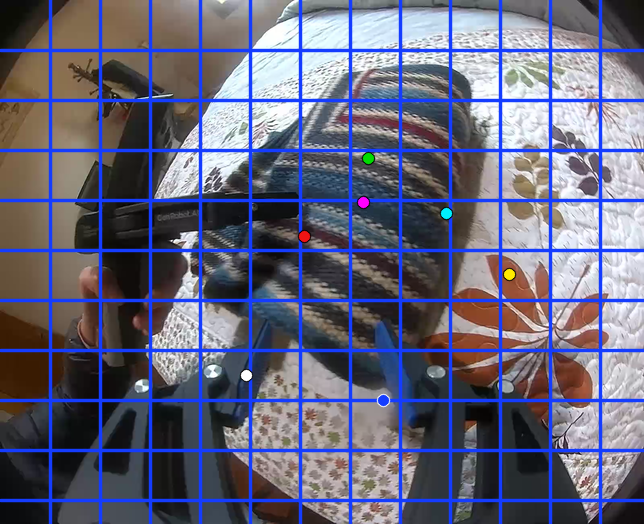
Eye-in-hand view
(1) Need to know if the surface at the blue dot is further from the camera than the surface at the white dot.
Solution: Yes.
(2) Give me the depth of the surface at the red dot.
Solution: 0.174 meters.
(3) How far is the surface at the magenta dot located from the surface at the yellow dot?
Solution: 0.125 meters.
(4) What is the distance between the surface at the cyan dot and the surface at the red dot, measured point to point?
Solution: 0.102 meters.
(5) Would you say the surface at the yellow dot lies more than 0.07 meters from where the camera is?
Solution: Yes.
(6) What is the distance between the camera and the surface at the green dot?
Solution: 0.160 meters.
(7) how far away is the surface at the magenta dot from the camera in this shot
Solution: 0.155 meters.
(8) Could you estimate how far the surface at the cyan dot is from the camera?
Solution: 0.153 meters.
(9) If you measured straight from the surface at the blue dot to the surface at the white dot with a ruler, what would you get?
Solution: 0.147 meters.
